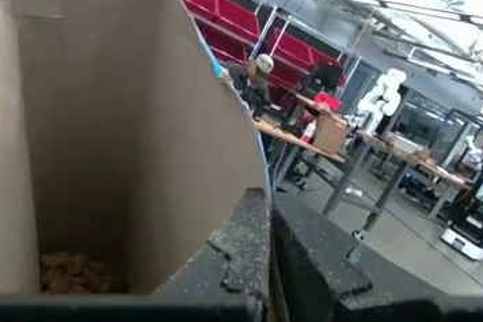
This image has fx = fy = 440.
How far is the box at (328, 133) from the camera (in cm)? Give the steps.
Physical size: about 28.9 cm
Edges: (322, 149), (336, 117)
Size in the image = sqrt((336 - 322)^2 + (149 - 117)^2) = 35 px
Distance = focal length * physical size / size in the image = 440 * 28.9 / 35 = 363.3 cm
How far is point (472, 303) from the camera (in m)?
0.035
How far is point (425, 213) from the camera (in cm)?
581.0
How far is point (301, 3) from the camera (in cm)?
522.7
